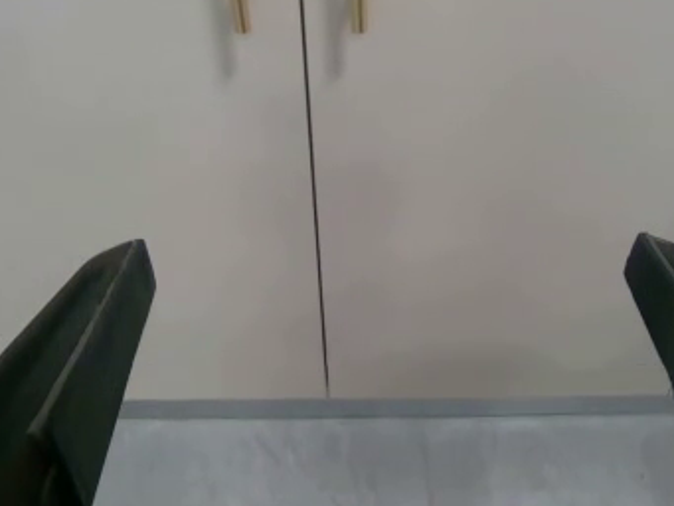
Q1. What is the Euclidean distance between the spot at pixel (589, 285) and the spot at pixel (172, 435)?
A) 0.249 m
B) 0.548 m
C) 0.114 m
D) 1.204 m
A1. B

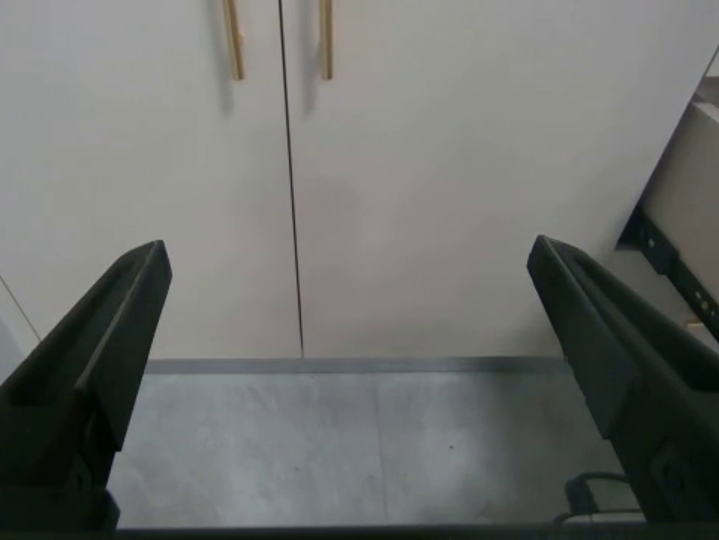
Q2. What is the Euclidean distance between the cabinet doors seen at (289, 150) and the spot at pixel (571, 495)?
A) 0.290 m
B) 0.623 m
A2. B

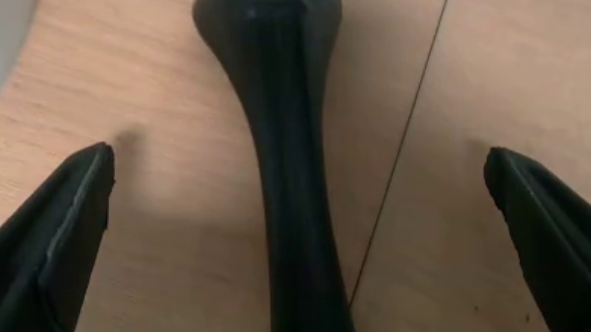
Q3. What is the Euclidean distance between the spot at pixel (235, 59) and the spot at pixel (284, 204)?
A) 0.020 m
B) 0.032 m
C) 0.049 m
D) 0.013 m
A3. C

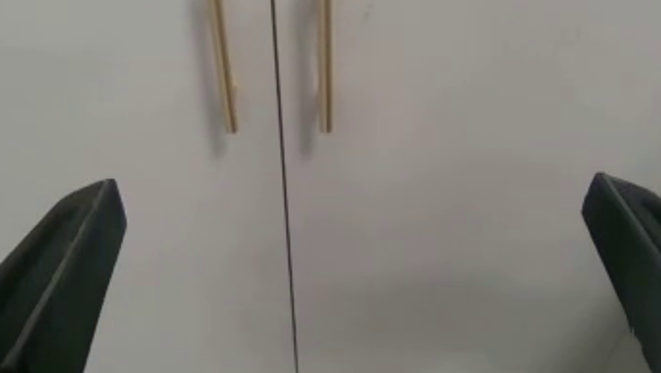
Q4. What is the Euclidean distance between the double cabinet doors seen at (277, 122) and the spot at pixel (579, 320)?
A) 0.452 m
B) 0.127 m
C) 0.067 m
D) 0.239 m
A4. A

